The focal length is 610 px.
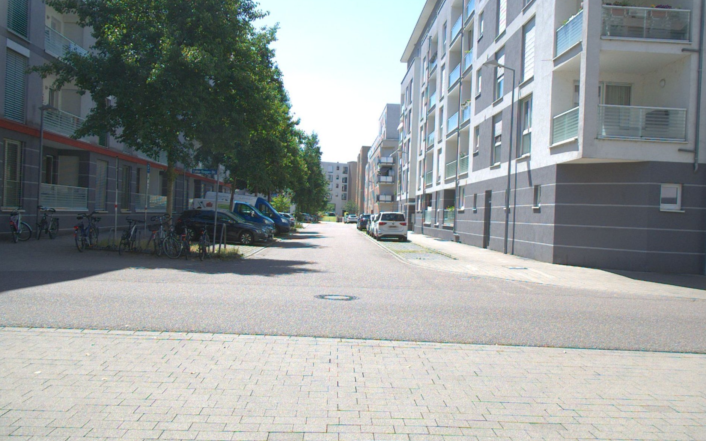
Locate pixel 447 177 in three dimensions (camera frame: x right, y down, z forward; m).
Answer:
(6.06, -2.60, 38.71)

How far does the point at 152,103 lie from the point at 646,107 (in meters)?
15.5

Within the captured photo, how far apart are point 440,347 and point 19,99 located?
19.7 m

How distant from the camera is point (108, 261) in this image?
53.6 feet

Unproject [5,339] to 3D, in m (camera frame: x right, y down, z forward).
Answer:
(-3.76, 1.22, 6.60)

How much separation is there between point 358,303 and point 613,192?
12044 millimetres

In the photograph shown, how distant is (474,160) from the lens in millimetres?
31580

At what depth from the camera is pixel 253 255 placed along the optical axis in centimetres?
2256

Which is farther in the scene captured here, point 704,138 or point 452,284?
point 704,138

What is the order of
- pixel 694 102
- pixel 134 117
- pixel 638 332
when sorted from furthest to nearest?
pixel 134 117 → pixel 694 102 → pixel 638 332

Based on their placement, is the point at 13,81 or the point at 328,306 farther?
the point at 13,81

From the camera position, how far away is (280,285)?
1184 cm

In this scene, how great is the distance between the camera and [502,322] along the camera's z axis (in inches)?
338

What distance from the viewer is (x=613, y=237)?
18.4 meters

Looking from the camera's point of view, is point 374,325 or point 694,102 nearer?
point 374,325

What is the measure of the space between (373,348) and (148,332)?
106 inches

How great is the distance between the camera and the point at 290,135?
44363mm

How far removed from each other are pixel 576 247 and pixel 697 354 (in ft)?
41.2

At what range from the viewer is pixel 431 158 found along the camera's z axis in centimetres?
4811

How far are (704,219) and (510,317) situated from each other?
39.3ft

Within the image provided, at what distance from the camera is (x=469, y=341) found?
7.44 meters

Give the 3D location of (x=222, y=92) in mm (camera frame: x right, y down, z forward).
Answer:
(-4346, -4080, 20173)

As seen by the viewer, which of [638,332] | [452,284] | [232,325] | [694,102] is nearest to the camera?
[232,325]
